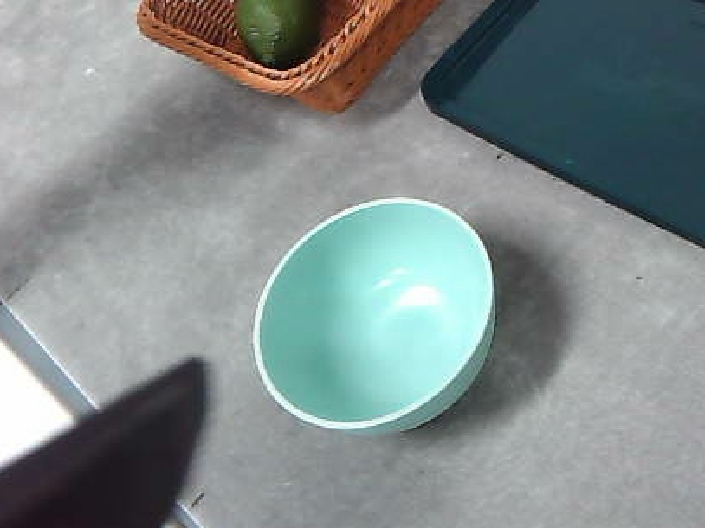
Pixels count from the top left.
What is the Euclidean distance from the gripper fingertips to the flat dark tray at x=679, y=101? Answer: 36.1 cm
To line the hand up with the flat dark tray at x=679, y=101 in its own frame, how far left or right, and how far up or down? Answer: Right 12.2 cm; down 4.3 cm
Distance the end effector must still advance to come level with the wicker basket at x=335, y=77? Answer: 38.5 cm
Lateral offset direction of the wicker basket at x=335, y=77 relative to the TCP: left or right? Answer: Left
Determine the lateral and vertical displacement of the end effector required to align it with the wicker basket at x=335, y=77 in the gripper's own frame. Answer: Left 8.5 cm; down 3.9 cm
